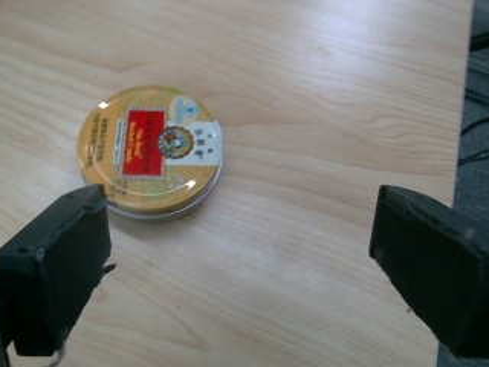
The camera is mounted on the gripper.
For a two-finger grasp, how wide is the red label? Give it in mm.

15mm

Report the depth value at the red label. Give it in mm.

158mm

